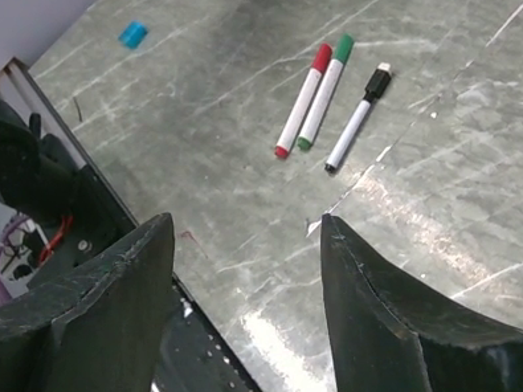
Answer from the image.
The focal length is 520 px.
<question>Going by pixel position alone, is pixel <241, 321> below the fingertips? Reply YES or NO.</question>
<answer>YES.</answer>
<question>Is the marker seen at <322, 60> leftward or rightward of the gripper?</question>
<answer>Right.</answer>
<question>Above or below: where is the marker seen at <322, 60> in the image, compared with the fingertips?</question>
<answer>Above.</answer>
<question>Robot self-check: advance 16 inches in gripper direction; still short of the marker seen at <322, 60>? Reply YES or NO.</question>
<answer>NO.</answer>
